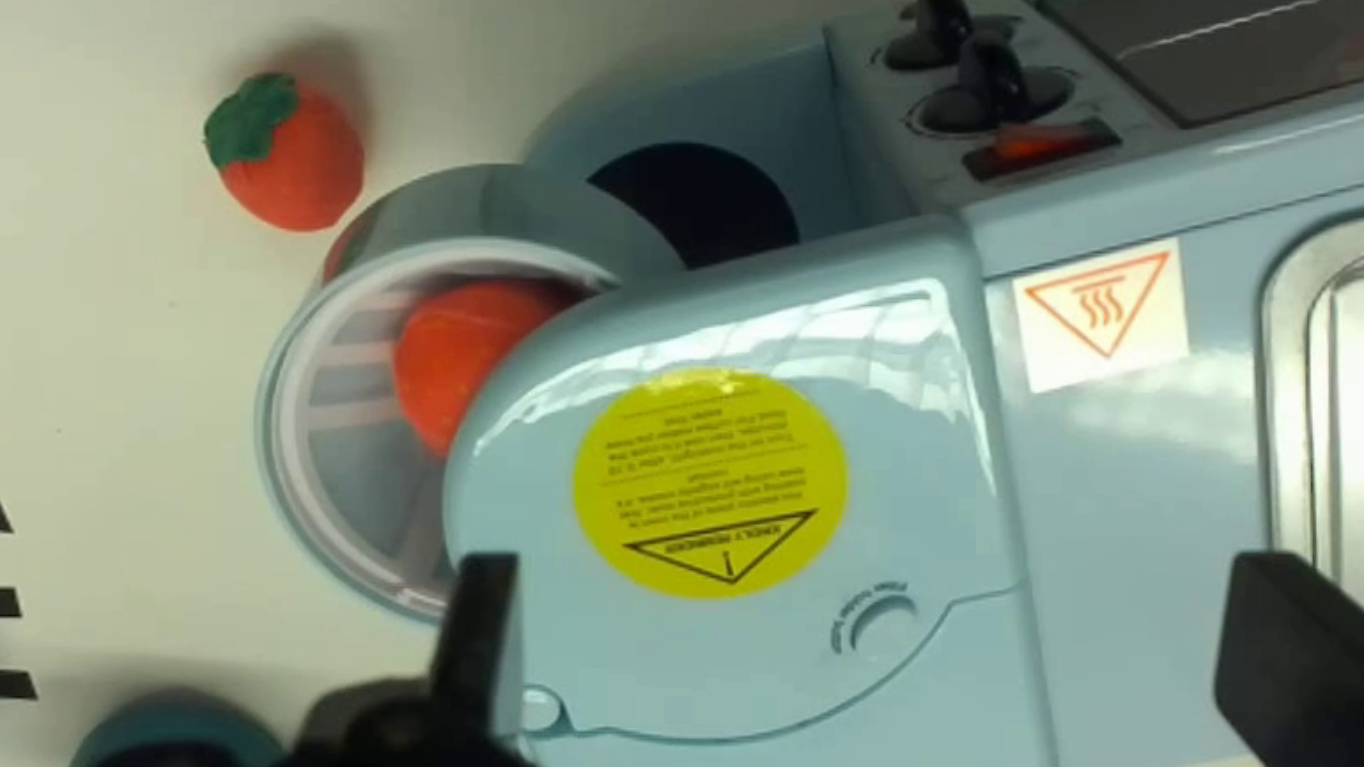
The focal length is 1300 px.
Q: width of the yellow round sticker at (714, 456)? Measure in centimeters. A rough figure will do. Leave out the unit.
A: 6
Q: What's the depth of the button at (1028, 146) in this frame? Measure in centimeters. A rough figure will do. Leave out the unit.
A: 29
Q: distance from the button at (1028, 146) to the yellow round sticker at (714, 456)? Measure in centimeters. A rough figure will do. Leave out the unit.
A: 10
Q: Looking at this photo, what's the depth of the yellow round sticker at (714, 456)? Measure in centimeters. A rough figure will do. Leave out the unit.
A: 30
